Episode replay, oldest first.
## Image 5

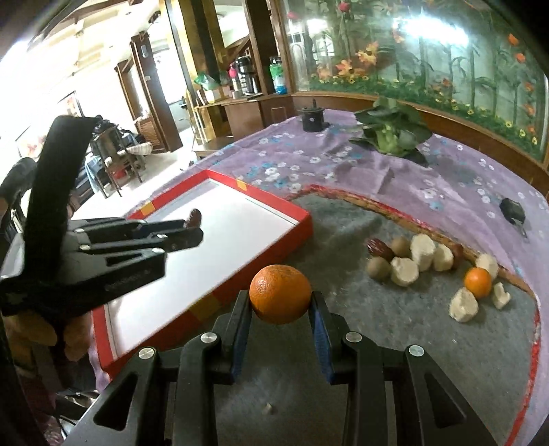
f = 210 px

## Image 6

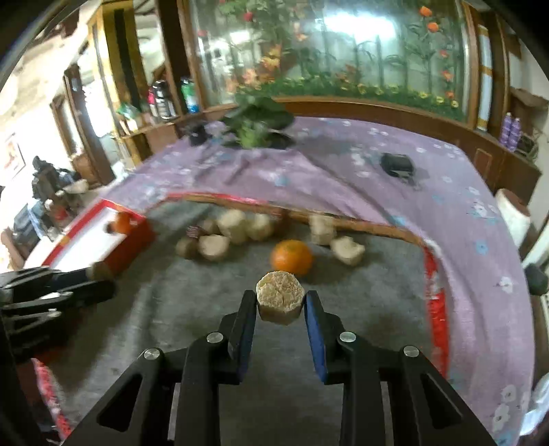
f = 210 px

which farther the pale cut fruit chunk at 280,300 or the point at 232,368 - the pale cut fruit chunk at 280,300
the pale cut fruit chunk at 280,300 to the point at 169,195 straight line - 28.9 centimetres
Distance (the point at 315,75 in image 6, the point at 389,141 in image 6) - 95.8 centimetres
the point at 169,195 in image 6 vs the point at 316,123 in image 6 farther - the point at 316,123 in image 6
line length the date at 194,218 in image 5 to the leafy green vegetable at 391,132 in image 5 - 35.7 centimetres
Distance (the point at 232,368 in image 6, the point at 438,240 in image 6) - 23.7 centimetres
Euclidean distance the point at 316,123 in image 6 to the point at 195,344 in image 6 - 58.5 centimetres
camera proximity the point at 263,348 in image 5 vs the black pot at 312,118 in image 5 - the point at 263,348 in image 5
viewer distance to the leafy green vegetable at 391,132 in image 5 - 30.5 centimetres
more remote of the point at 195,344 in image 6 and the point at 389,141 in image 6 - the point at 389,141 in image 6
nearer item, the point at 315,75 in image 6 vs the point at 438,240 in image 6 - the point at 438,240 in image 6
